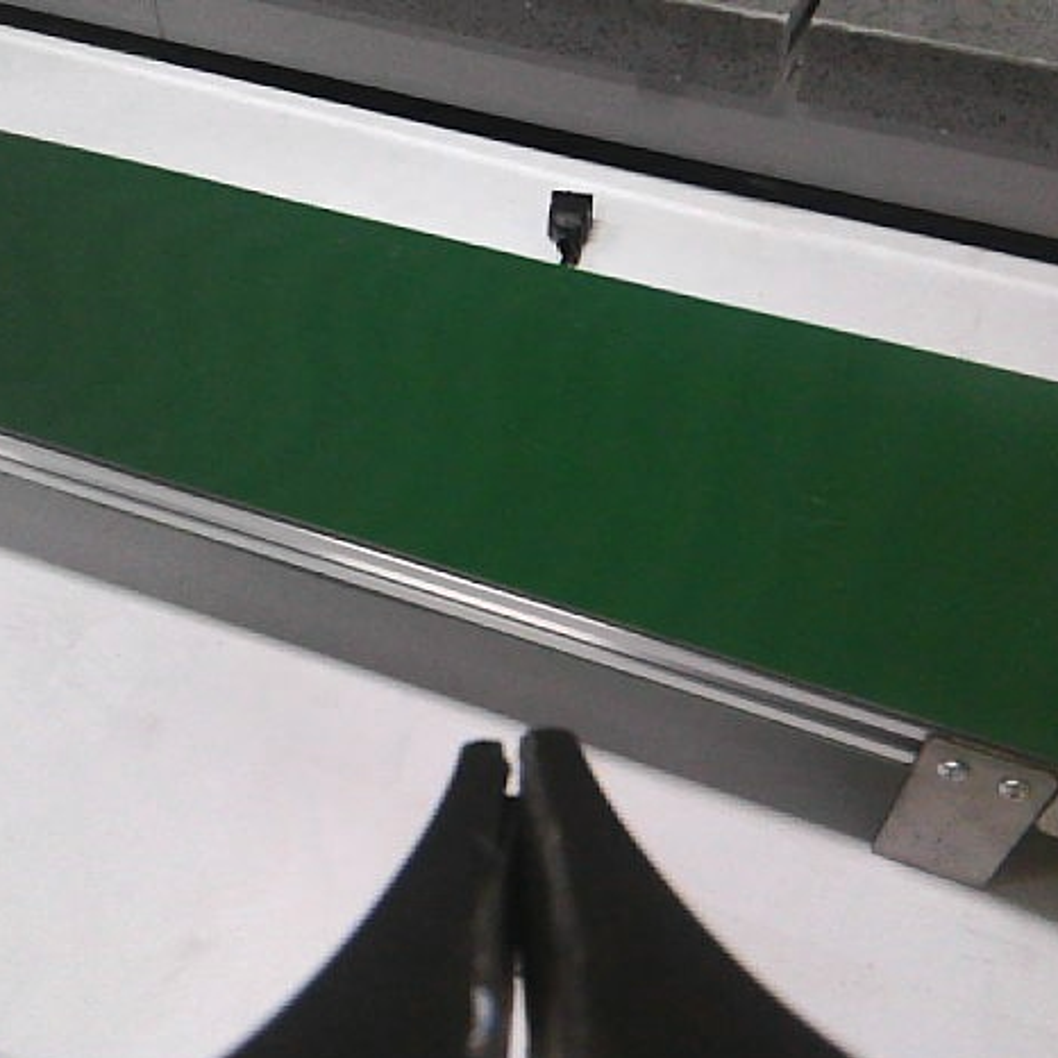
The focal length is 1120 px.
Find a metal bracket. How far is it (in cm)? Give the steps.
Location: (966, 804)
Edges: (907, 782), (1020, 839)
Size in the image = √((1020 − 907)² + (839 − 782)²) = 127 px
Physical size ≈ 3.4 cm
Depth = focal length × physical size ÷ size in the image = 1120 × 3.4 ÷ 127 = 30.0 cm
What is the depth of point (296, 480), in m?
0.35
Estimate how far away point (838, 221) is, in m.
0.55
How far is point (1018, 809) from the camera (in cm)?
29.9
